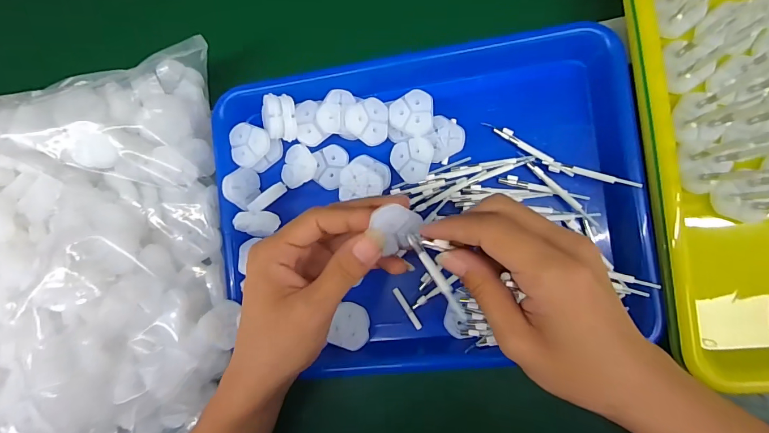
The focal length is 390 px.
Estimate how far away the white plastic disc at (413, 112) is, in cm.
31.6
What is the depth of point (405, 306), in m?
0.32
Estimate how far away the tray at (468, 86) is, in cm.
31.7
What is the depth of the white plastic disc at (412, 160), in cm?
31.7
